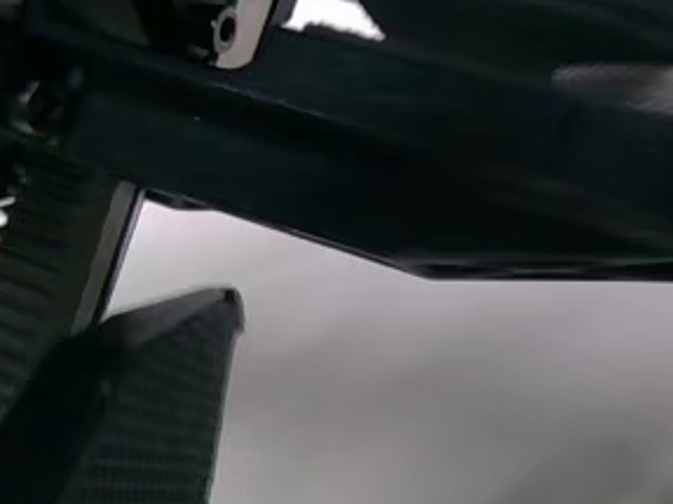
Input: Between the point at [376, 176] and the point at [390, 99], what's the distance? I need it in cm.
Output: 0.7 cm
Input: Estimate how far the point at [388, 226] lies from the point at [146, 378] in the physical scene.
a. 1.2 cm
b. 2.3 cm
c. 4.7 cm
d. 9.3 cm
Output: b
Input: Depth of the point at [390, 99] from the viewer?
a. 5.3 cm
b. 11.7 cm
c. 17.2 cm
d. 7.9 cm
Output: d
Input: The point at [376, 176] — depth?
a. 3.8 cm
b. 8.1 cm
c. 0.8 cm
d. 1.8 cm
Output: b
